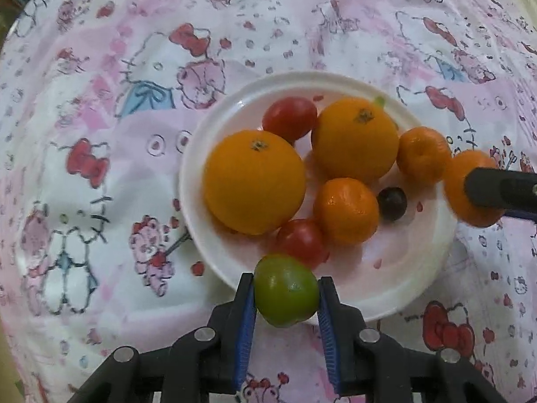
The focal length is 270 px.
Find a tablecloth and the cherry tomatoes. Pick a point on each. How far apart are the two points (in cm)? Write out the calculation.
Tablecloth: pixel (108, 153), depth ≈ 16.9 cm
Cherry tomatoes: pixel (289, 118), depth ≈ 17.0 cm
Offset across the image ≈ 13.7 cm
Depth offset = 17.0 − 16.9 = 0.1 cm
Total distance = √(offset across the image² + depth offset²) = √(13.7² + 0.1²) = 13.7 cm
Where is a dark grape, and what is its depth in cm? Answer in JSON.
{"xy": [392, 204], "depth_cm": 18.5}
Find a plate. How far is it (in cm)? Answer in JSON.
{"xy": [407, 285], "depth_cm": 15.4}
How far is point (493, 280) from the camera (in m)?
0.168
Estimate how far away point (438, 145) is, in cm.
16.5
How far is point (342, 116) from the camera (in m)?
0.163
